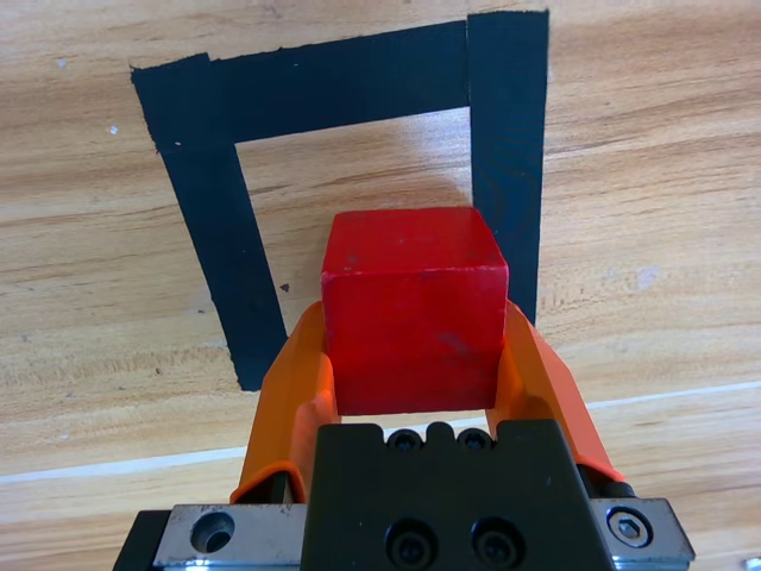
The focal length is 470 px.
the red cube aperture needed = 40 mm.
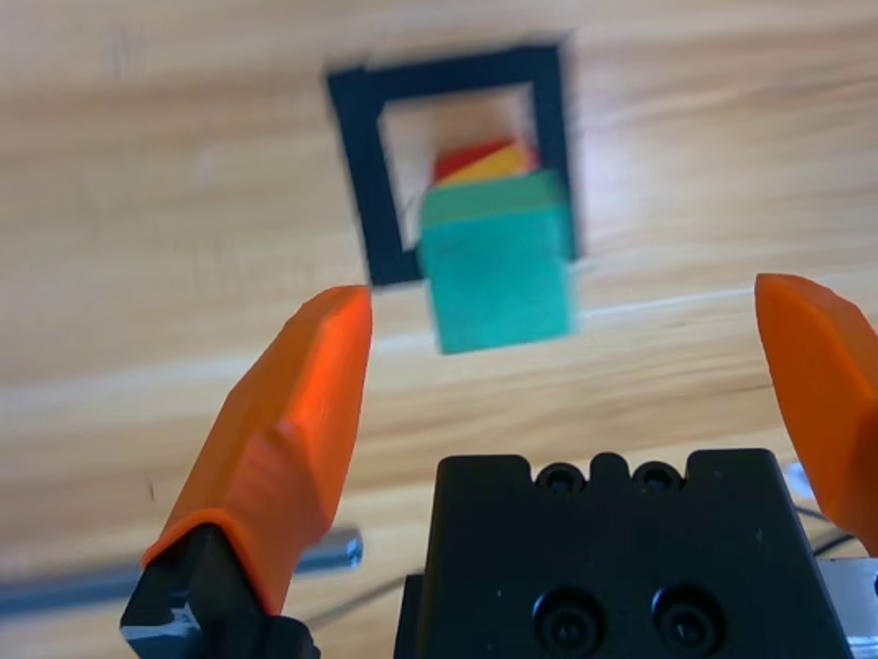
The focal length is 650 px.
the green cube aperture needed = 41 mm.
